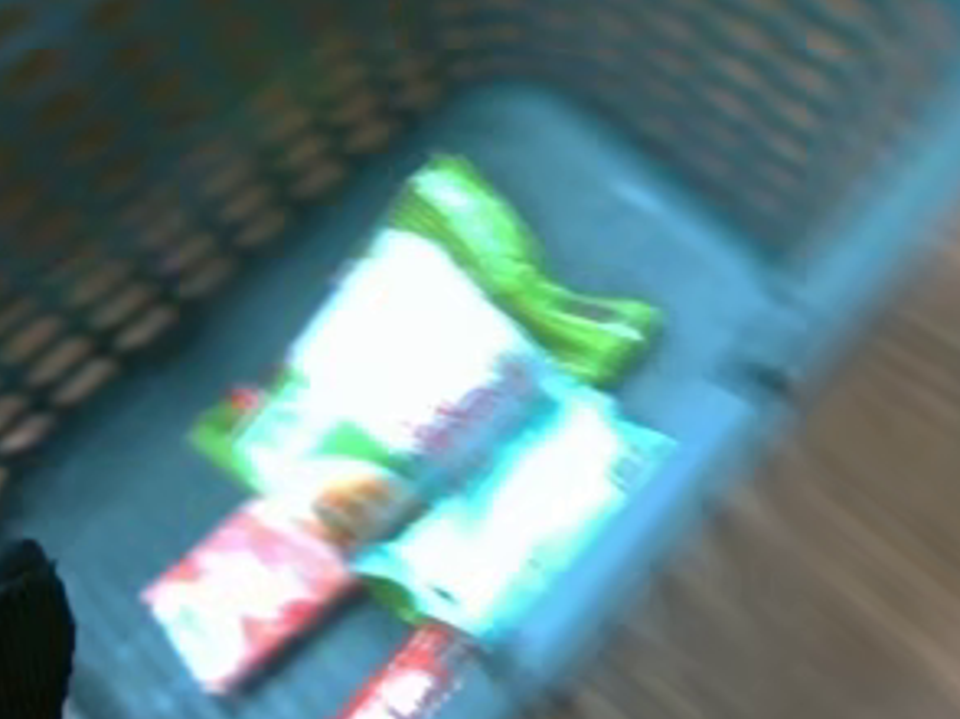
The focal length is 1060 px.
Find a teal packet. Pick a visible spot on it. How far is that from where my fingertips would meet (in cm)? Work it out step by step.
Where the fingertips would meet: at (591, 598), depth ≈ 9.5 cm
Teal packet: at (484, 550), depth ≈ 43.3 cm
Ahead = object depth - fingertip depth = 43.3 - 9.5 = 33.8 cm
Right of the fingertips ≈ -4.7 cm
Down from the fingertips ≈ 10.0 cm
Total distance = √(ahead² + right² + down²) = √(33.8² + (-4.7)² + 10.0²) = 35.6 cm
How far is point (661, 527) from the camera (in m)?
0.235
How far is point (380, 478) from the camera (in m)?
0.444
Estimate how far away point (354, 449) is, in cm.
44.8
